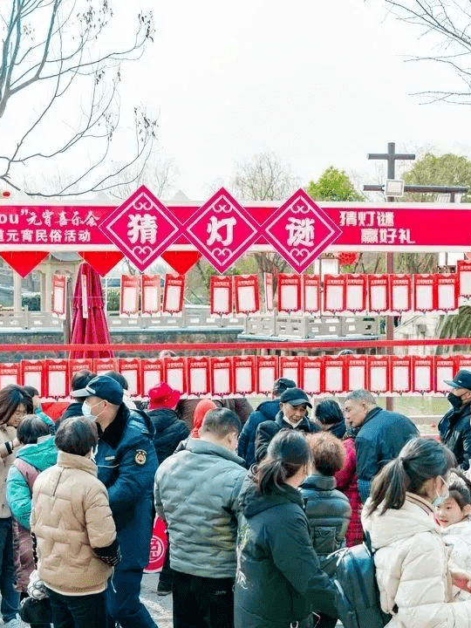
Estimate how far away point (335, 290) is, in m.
7.879
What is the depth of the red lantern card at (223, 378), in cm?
758.2
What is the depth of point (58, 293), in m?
8.375
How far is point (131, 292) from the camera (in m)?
7.812
